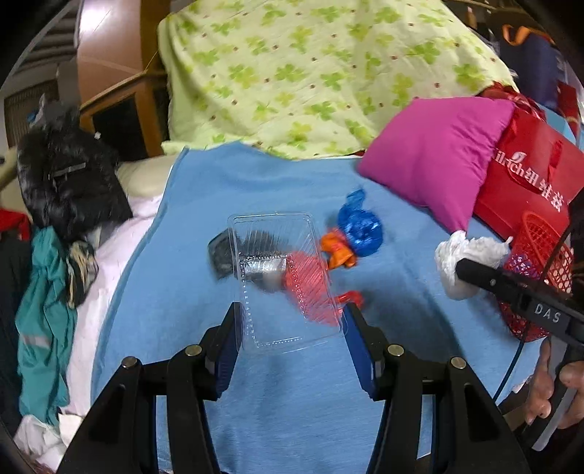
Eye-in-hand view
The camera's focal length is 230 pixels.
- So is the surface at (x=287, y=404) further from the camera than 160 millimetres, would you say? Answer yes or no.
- yes
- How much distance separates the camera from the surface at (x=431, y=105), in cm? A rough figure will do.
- roughly 42 centimetres
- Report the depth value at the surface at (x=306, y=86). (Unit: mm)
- roughly 804 millimetres
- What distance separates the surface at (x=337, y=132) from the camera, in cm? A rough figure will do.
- roughly 83 centimetres
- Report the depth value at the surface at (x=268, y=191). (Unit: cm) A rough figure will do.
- roughly 56 centimetres
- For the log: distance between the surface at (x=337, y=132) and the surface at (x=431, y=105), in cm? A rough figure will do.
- roughly 47 centimetres
